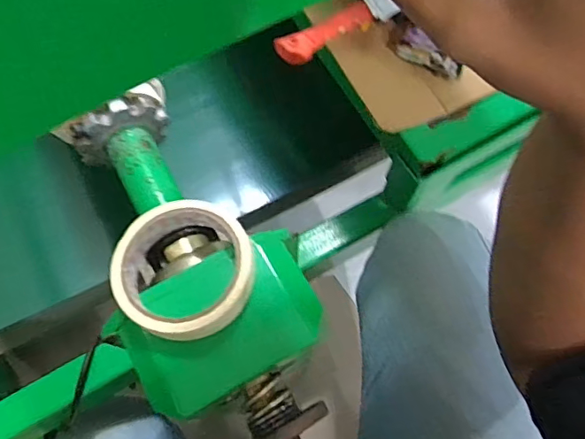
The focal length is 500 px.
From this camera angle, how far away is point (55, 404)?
0.577 meters

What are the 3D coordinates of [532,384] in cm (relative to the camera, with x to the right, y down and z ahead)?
(16.9, 11.7, 35.9)

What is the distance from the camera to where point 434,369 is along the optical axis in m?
0.497

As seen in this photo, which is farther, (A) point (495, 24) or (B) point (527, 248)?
(B) point (527, 248)

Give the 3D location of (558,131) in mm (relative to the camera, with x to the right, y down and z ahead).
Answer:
(117, -39, 224)

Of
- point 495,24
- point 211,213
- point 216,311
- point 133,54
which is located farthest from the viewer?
point 133,54

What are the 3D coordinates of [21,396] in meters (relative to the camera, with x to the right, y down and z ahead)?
(-0.308, 0.202, 0.568)

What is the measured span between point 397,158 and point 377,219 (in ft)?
0.335

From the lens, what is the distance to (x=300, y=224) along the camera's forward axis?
95.3cm

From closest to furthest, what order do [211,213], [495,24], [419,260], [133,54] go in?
1. [495,24]
2. [211,213]
3. [133,54]
4. [419,260]

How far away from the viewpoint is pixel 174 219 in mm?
361

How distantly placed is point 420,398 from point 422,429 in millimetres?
29

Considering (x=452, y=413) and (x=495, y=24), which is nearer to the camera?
(x=495, y=24)

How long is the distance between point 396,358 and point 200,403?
0.252m

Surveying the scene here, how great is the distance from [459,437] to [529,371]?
0.158 m

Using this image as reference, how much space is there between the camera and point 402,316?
20.39 inches

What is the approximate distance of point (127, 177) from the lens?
43.3 centimetres

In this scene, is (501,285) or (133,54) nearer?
(501,285)

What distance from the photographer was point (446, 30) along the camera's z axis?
18.5 cm

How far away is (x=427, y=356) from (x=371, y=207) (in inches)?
6.93

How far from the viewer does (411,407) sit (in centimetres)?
50.5

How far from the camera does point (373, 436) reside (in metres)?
0.524

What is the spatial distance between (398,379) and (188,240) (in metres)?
0.261
